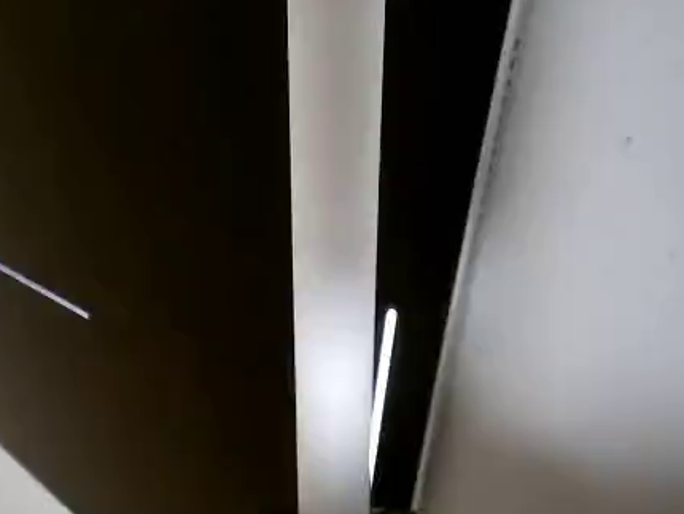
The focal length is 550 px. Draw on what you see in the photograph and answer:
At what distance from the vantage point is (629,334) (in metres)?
0.101

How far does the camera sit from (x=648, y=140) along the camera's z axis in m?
0.092

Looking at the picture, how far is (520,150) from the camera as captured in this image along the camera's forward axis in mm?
101

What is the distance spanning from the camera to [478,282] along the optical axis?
4.37 inches
